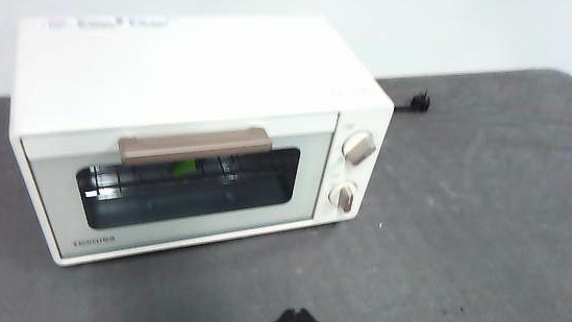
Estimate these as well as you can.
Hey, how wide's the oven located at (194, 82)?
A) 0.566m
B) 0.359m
B) 0.359m
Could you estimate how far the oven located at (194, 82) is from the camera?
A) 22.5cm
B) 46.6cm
B) 46.6cm
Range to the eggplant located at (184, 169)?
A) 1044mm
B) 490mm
B) 490mm
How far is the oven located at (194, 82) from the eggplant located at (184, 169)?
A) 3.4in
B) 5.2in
A) 3.4in
